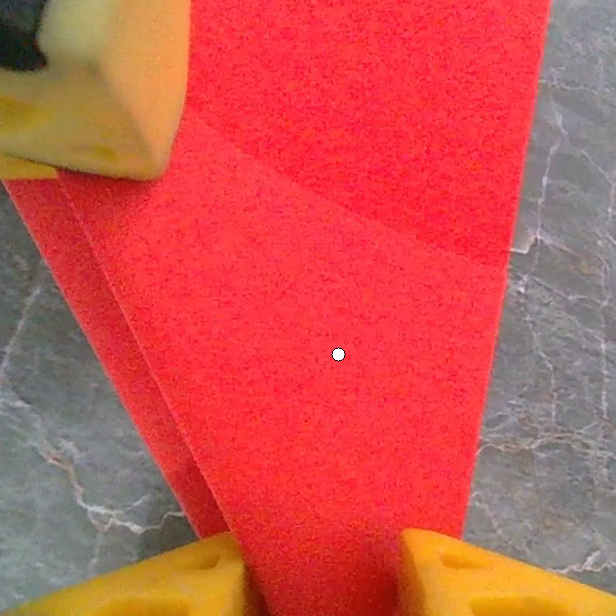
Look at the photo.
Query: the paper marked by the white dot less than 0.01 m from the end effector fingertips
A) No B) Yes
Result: A
